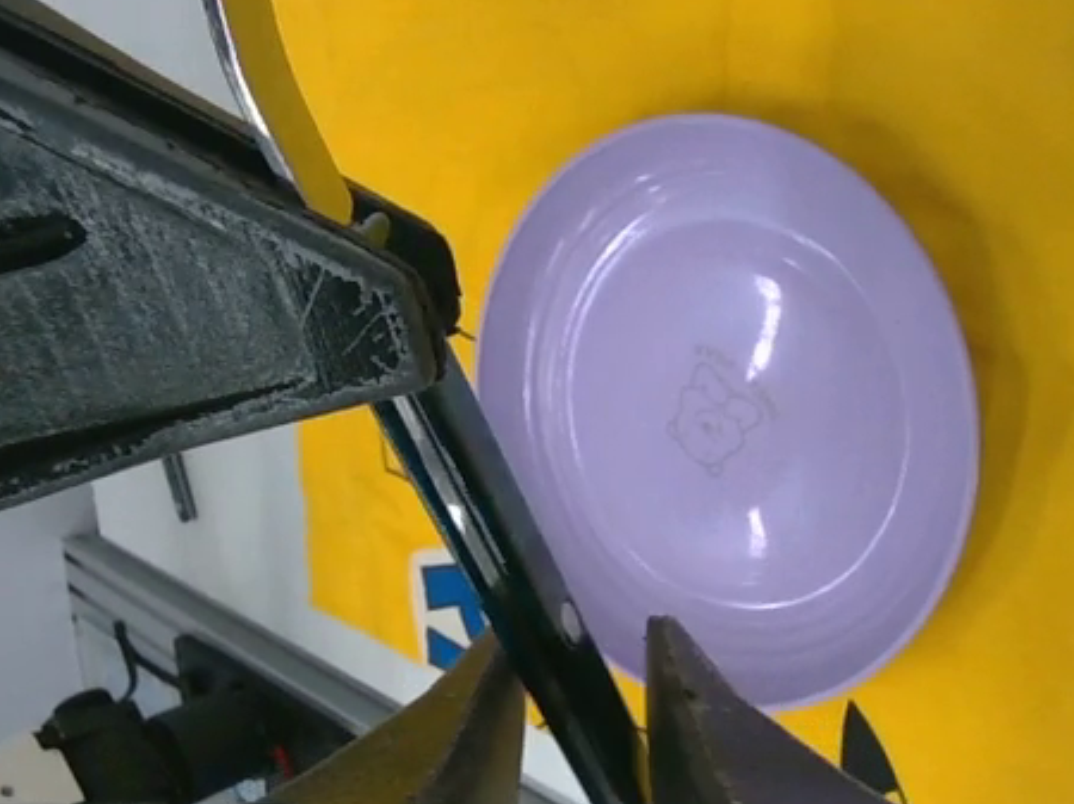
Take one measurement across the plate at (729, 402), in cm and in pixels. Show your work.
True size ≈ 19.1 cm
Edge pixels: (614, 134), (866, 675)
Size in the image = sqrt((866 - 614)^2 + (675 - 134)^2) = 597 px
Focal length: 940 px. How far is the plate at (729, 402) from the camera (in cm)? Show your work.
Depth = focal length * true size / size in the image = 940 * 19.1 / 597 = 30.1 cm
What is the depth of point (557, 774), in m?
0.443
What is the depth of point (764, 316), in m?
0.308
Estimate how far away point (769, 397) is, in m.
0.315
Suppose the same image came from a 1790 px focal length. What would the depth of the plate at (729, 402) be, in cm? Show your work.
Depth = focal length * true size / size in the image = 1790 * 19.1 / 597 = 57.3 cm
